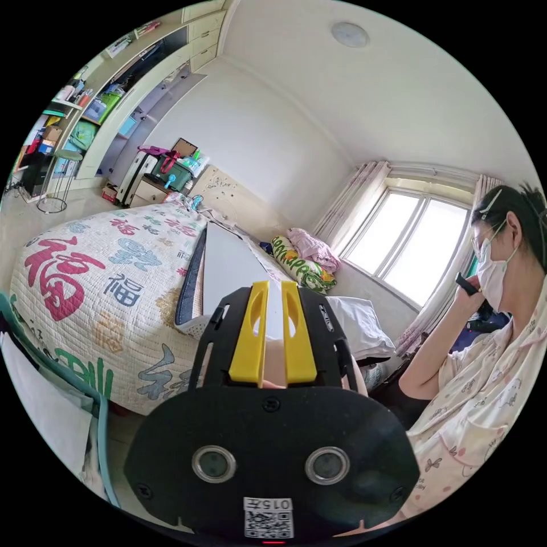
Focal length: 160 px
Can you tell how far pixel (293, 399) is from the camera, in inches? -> Roughly 1.9 inches.
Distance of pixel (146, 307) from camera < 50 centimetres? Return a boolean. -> true
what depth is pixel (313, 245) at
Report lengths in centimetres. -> I'd say 233.4 centimetres.
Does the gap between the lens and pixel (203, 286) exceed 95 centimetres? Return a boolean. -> false
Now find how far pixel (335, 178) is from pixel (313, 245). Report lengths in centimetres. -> ~236.6 centimetres
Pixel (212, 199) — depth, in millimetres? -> About 2646 millimetres.
